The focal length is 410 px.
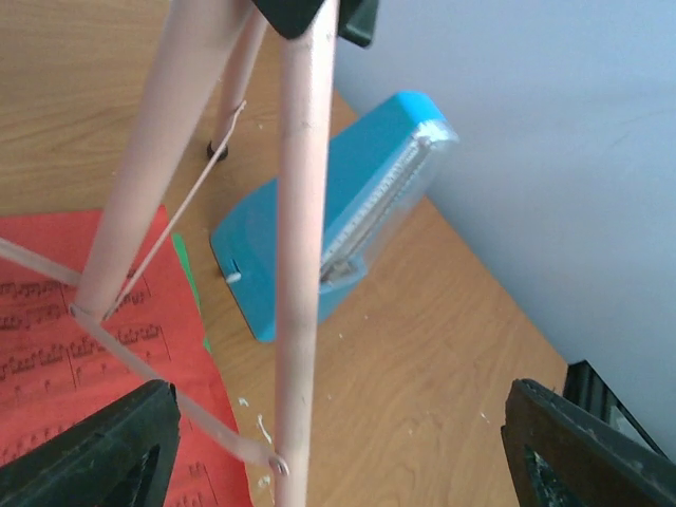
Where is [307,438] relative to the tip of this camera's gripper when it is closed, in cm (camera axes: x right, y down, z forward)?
(-1.1, 3.3, 5.6)

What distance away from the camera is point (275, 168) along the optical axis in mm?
449

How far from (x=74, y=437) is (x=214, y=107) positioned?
1.426 feet

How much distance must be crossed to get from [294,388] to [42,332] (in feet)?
0.62

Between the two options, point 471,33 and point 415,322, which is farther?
point 471,33

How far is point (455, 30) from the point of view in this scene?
0.57 m

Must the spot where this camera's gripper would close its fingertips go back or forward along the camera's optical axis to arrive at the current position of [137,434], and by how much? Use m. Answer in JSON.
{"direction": "back", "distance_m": 0.019}

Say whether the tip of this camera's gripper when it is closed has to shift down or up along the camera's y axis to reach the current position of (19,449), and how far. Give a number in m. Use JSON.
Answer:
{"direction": "down", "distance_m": 0.065}

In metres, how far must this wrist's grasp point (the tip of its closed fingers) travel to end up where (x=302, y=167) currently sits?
0.06

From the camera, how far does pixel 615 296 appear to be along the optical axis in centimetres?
56.6

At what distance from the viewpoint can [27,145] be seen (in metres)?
0.30

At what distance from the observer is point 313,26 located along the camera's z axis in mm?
91

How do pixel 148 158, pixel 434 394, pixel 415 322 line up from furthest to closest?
1. pixel 415 322
2. pixel 434 394
3. pixel 148 158

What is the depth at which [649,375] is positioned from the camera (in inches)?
22.78

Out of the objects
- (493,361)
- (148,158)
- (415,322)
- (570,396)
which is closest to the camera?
(148,158)

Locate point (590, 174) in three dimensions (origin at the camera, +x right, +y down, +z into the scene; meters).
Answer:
(0.334, -0.104, 0.534)

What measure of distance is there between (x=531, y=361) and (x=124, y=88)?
56.7 centimetres

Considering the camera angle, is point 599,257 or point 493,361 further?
point 599,257

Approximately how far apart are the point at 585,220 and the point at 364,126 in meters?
0.45

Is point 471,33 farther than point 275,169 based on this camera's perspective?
Yes

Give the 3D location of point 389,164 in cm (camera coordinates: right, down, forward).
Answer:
(3.2, -5.3, 24.1)

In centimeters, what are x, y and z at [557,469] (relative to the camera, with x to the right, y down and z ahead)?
(4.0, 3.8, 7.3)

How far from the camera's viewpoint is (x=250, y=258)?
314 millimetres

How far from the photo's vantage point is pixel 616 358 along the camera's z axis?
59.4 cm

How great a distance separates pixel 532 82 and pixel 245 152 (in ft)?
1.27

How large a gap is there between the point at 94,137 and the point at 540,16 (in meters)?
0.53

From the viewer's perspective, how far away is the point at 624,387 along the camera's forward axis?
1.973ft
